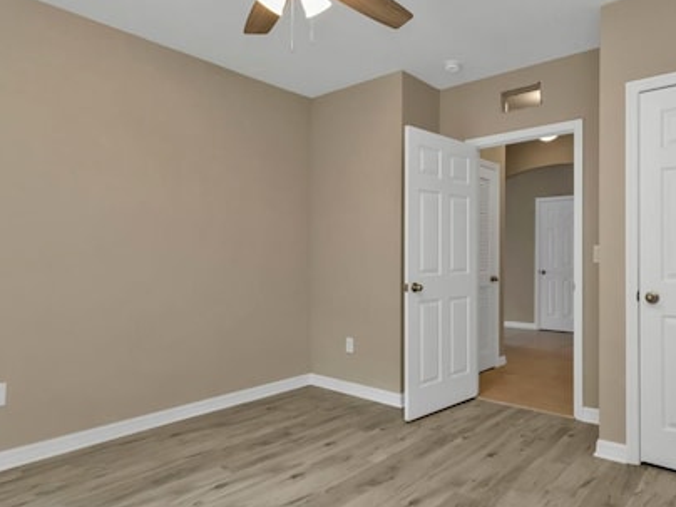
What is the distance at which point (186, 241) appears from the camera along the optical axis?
12.1 ft

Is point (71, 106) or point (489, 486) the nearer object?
point (489, 486)

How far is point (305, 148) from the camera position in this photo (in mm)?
4472

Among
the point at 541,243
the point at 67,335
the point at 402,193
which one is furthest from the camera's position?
the point at 541,243

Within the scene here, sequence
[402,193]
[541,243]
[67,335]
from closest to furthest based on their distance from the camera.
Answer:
[67,335] < [402,193] < [541,243]

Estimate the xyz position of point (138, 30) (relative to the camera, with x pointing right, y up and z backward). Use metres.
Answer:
(-1.30, 1.48, -3.34)

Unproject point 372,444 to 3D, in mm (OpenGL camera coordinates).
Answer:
(232, -1209, -3015)

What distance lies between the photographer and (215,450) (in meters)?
3.04

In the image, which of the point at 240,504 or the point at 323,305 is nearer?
the point at 240,504

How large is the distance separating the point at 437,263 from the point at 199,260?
1.80m

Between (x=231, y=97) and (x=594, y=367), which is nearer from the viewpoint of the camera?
(x=594, y=367)

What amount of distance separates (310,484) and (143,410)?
58.3 inches

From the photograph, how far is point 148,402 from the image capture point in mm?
3460

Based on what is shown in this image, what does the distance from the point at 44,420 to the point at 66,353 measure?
0.39 m

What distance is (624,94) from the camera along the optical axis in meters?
2.51

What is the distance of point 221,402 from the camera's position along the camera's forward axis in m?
3.83

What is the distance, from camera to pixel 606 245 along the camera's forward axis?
2605mm

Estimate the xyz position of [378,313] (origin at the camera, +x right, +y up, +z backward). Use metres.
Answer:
(0.35, -0.49, -3.89)

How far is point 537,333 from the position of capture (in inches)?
272

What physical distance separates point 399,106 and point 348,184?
0.80 m

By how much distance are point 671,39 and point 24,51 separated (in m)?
3.64

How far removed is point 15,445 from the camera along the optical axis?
294 centimetres

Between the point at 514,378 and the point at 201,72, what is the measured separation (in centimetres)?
379
